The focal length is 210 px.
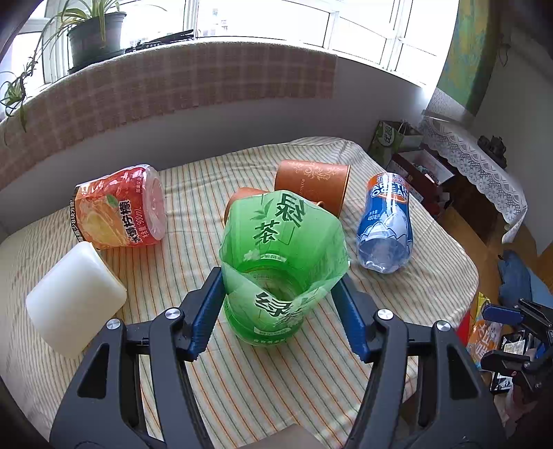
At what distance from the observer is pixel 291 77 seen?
1.293 feet

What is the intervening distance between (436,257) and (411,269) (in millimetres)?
64

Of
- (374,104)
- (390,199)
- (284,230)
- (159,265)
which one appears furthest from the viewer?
(374,104)

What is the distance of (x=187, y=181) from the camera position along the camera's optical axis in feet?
0.942

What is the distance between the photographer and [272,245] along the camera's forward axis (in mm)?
129

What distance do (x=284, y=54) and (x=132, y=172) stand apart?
380 mm

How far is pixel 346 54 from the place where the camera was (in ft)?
3.826

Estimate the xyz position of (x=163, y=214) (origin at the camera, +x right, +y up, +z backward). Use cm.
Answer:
(-13.1, 0.5, -22.2)

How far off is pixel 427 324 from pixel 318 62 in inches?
21.08

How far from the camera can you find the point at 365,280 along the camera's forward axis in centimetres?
21.6

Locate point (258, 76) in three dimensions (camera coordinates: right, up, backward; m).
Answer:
(-0.040, 0.289, -0.360)

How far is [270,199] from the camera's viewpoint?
114 mm

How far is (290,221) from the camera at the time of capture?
0.391ft

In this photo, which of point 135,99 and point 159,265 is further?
point 135,99

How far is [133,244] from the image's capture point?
17.5cm

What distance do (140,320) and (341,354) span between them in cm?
19.0

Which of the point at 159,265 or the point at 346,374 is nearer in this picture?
the point at 346,374

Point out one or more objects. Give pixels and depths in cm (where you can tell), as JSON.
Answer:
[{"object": "green cut-bottle cup", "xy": [280, 263], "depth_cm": 13.5}, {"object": "white cup", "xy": [74, 297]}, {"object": "red-orange cup", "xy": [119, 207], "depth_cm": 15.1}, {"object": "blue cup", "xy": [385, 225], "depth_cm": 19.0}]
